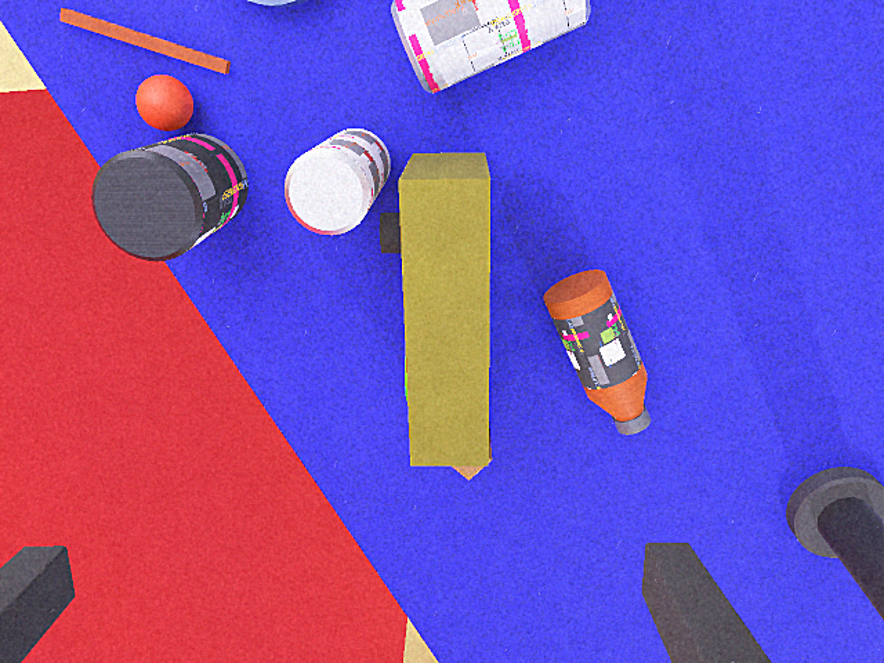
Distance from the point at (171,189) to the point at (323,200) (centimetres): 10.6
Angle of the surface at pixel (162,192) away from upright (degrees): 90
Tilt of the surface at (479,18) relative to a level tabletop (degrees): 4
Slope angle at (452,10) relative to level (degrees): 17
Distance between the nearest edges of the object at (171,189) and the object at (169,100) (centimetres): 0.5
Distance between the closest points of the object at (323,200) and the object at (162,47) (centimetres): 8.9
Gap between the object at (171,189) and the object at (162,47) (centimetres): 4.8
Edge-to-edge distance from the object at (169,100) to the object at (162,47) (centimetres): 1.4
